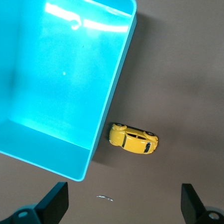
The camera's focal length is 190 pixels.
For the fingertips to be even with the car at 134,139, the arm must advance 24 centimetres.
